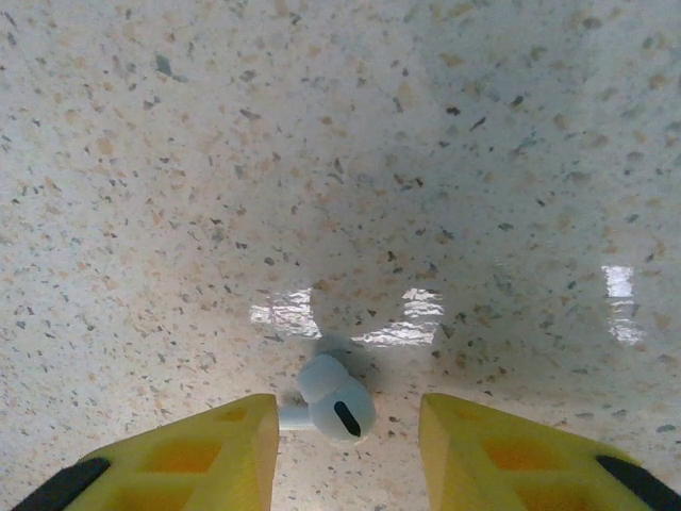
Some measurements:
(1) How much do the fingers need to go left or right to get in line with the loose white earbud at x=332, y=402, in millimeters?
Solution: 4 to the left
